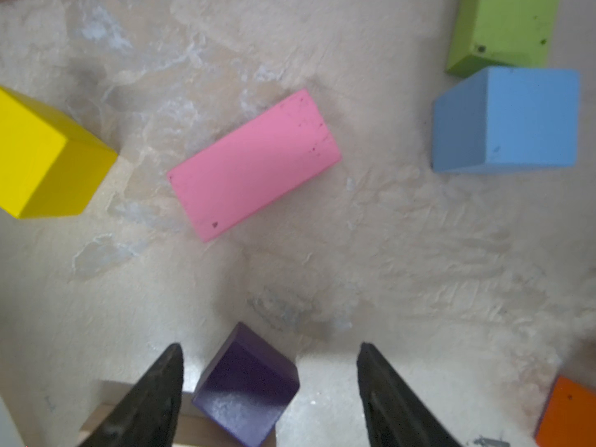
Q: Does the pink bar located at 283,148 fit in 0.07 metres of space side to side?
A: yes
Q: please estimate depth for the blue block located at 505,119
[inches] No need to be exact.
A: 4 inches
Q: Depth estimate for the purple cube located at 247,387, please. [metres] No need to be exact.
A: 0.10 metres
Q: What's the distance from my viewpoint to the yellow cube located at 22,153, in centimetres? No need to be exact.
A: 9 centimetres
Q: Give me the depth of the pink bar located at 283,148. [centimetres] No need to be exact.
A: 10 centimetres
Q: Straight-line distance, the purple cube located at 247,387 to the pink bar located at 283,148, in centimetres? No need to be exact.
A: 8 centimetres
